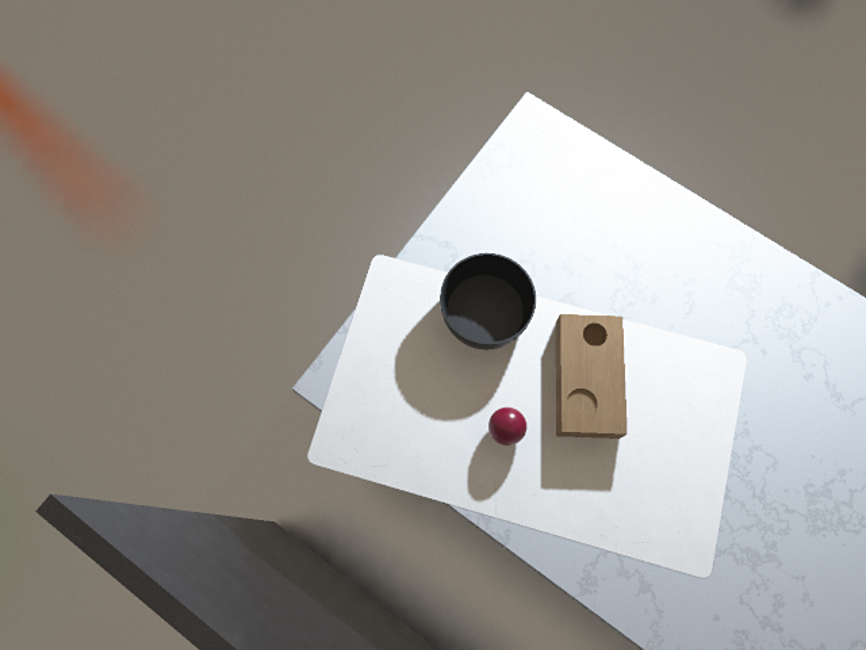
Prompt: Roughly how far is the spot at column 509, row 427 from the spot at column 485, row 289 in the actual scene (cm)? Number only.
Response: 23.6

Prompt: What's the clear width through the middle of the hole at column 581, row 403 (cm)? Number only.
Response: 4.5

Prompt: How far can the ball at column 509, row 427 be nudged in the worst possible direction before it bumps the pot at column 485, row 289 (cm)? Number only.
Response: 9.0

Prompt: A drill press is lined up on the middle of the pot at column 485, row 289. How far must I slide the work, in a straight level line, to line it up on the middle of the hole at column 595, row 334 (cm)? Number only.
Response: 16.9

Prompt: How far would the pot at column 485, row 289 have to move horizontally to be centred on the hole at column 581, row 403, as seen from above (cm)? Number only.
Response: 20.6

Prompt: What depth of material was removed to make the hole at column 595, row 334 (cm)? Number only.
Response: 2.1

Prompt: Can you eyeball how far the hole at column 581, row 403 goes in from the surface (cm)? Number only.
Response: 0.5

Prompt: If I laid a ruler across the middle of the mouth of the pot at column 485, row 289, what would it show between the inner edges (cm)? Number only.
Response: 13.8

